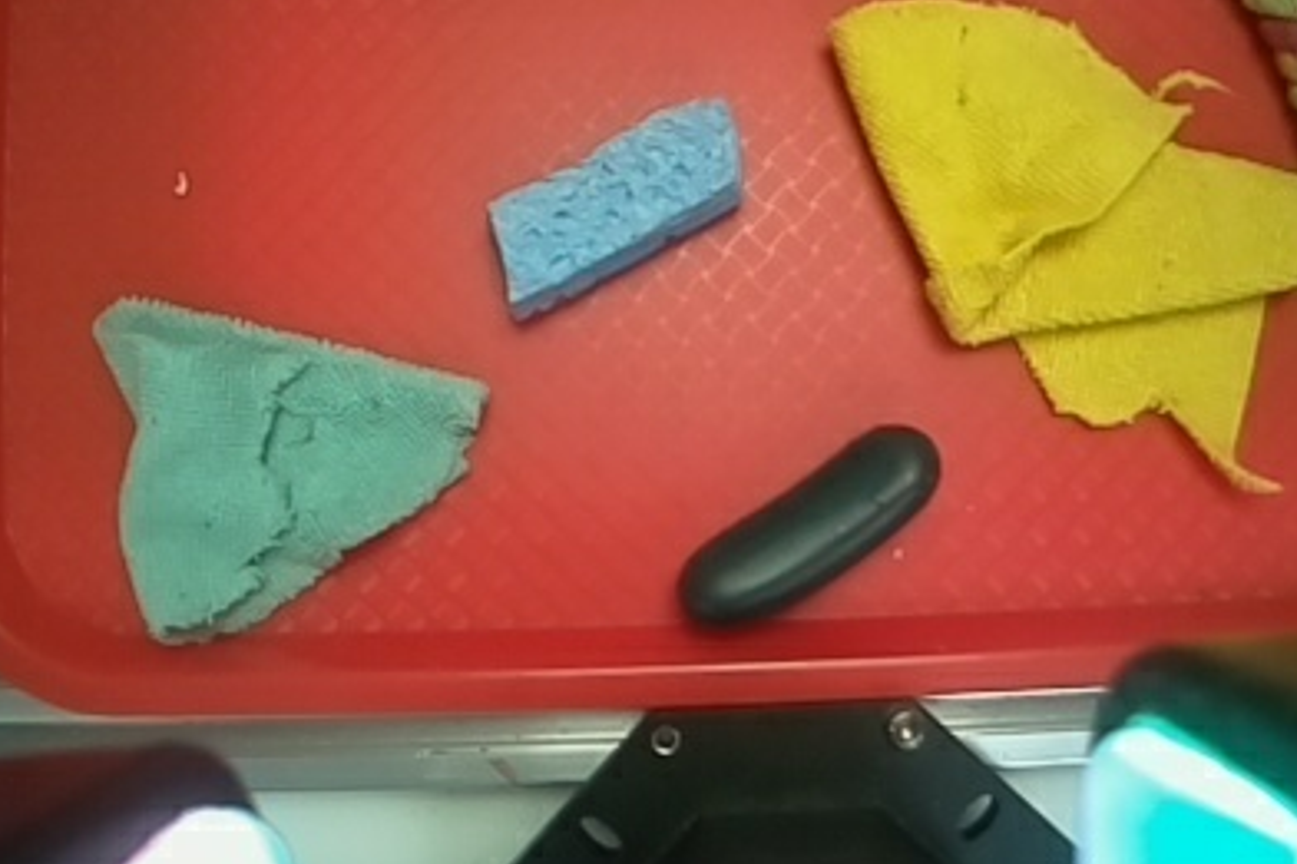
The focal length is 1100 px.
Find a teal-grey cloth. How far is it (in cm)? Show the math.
Position in the image: (263, 455)
Endpoints: (227, 632), (298, 336)
Span in the image = √((298 - 227)² + (632 - 336)²) = 304 px
Physical span ≈ 7.7 cm
Depth = focal length · physical span / span in the image = 1100 · 7.7 / 304 = 27.9 cm
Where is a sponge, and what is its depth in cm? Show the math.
Position in the image: (623, 210)
Endpoints: (504, 266), (737, 140)
Span in the image = √((737 - 504)² + (266 - 140)²) = 265 px
Physical span ≈ 6.5 cm
Depth = focal length · physical span / span in the image = 1100 · 6.5 / 265 = 27.0 cm
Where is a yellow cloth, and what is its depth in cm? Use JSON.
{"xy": [1067, 210], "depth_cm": 27.1}
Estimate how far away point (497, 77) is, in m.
0.288
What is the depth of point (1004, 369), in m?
0.287
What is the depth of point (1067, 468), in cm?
28.7
